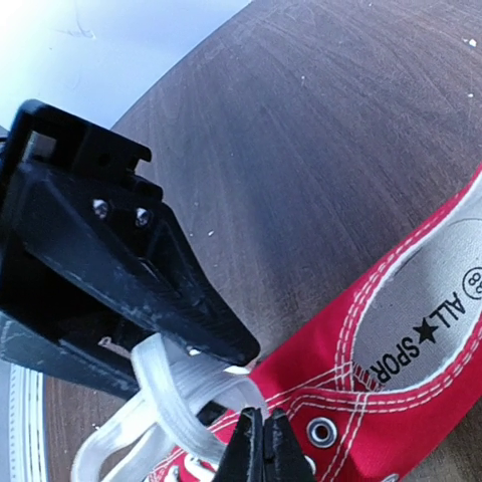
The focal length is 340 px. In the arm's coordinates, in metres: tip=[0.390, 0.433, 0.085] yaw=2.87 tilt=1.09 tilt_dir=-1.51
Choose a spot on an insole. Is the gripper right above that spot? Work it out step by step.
Insole: pixel (424, 311)
Where the gripper would land: (342, 423)
Error right in the image ≈ 0.048 m
Error up in the image ≈ 0.038 m
Image right, in the arm's axes = (cos(yaw), sin(yaw)) = (cos(2.87), sin(2.87)) = (-0.963, 0.268)
Image up, in the arm's axes = (-sin(yaw), cos(yaw)) = (-0.268, -0.963)
Move = error right * image right + error up * image up = 0.048 * (-0.963, 0.268) + 0.038 * (-0.268, -0.963) = (-0.056, -0.024) m
Target = tip + move = (0.390, 0.433) + (-0.056, -0.024) = (0.334, 0.409) m
Distance to move = sqrt((-0.056)^2 + (-0.024)^2) = 0.061 m
Lined up (within 0.02 m)? 0.061 >= 0.02, so no
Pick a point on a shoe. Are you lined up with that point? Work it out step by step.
Shoe: pixel (379, 377)
Where the gripper would land: (342, 423)
Error right in the image ≈ 0.025 m
Error up in the image ≈ 0.016 m
Image right, in the arm's axes = (cos(yaw), sin(yaw)) = (cos(2.87), sin(2.87)) = (-0.963, 0.268)
Image up, in the arm's axes = (-sin(yaw), cos(yaw)) = (-0.268, -0.963)
Move = error right * image right + error up * image up = 0.025 * (-0.963, 0.268) + 0.016 * (-0.268, -0.963) = (-0.028, -0.009) m
Target = tip + move = (0.390, 0.433) + (-0.028, -0.009) = (0.362, 0.424) m
Distance to move = sqrt((-0.028)^2 + (-0.009)^2) = 0.029 m
Lined up (within 0.02 m)? 0.029 >= 0.02, so no
